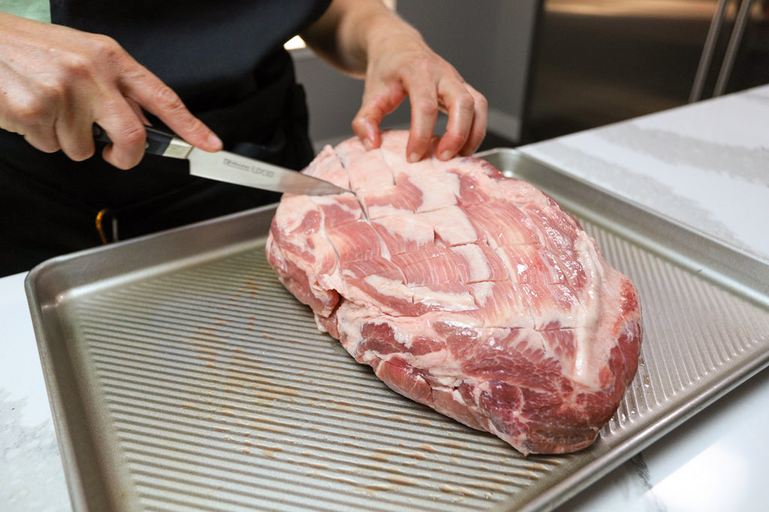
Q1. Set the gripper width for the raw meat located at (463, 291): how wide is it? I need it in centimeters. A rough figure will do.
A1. 16 centimeters

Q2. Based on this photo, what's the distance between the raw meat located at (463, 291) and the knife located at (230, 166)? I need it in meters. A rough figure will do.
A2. Approximately 0.20 meters.

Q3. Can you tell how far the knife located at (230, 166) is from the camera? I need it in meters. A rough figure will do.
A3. Estimated at 0.50 meters.

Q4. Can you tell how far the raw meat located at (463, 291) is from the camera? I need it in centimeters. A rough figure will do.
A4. I'd say 43 centimeters.

